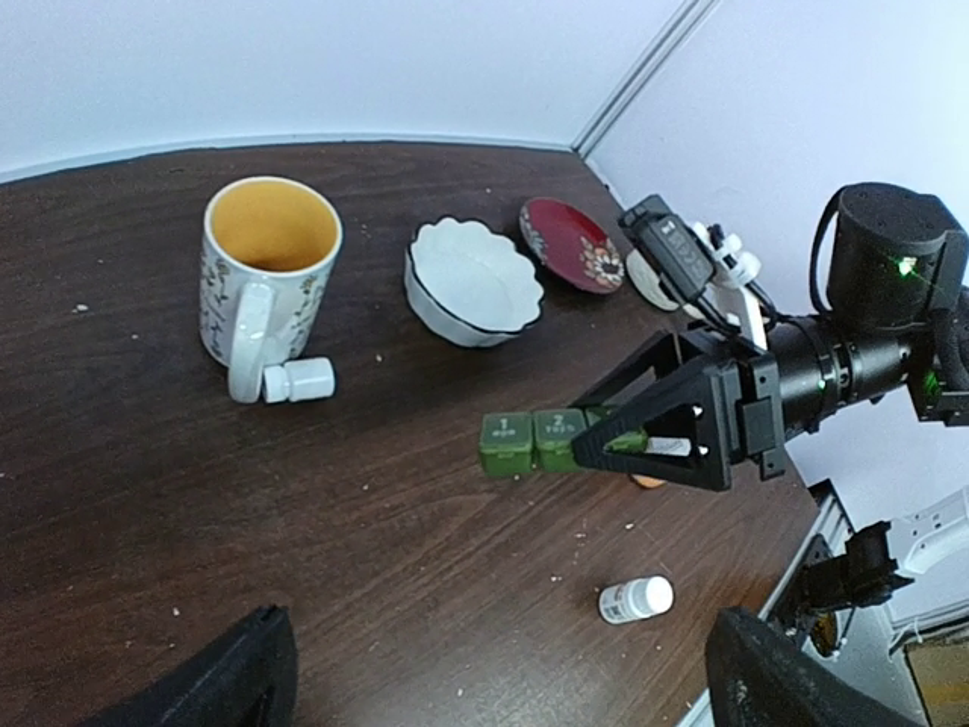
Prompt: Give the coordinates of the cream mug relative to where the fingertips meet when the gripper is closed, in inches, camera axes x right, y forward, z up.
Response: (-6.2, 9.2, 6.2)

